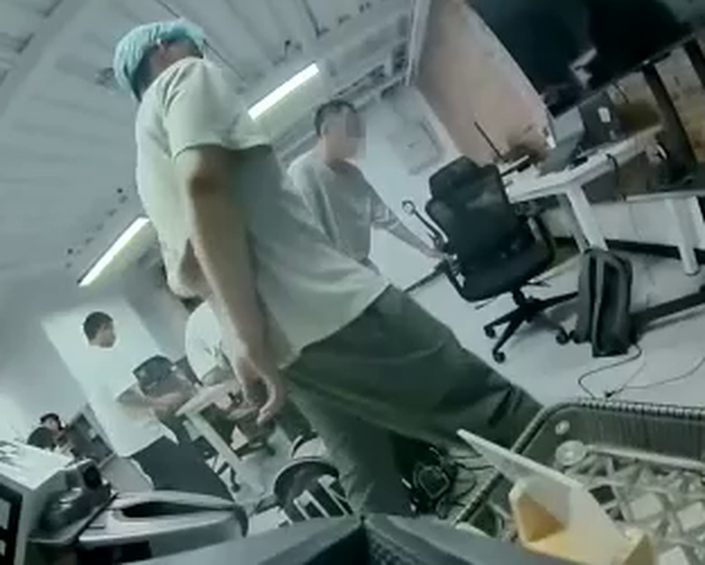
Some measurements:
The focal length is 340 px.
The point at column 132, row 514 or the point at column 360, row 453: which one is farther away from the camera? point at column 360, row 453
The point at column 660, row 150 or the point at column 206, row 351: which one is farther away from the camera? point at column 206, row 351
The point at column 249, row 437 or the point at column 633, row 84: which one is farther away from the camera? point at column 249, row 437
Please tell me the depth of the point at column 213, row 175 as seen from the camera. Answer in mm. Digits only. 548
